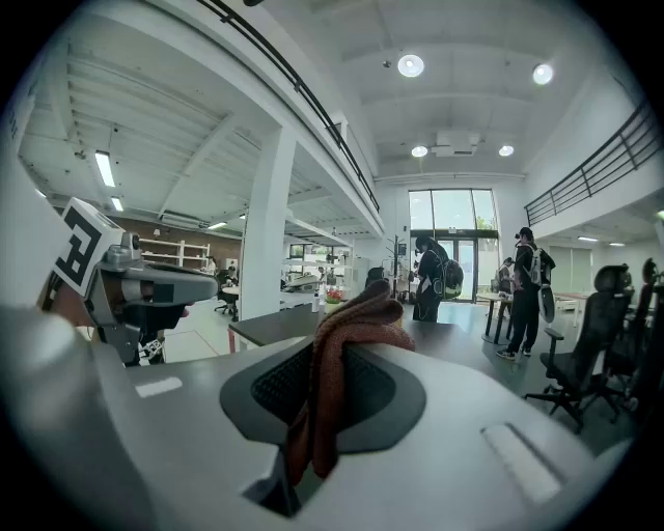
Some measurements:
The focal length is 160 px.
> Where in the image do you see the cloth, and how far from the camera (in meters)? Not visible? Then just say 'null'.
329,365, 0.09m
